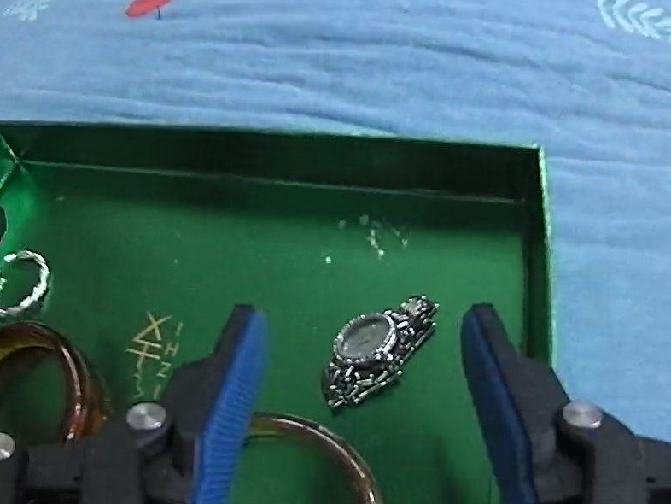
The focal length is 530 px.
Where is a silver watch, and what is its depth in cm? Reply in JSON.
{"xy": [378, 350], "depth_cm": 16.8}
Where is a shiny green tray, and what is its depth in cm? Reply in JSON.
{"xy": [287, 162], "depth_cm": 23.1}
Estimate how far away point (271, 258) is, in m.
0.22
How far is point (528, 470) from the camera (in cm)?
6.9
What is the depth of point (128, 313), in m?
0.20
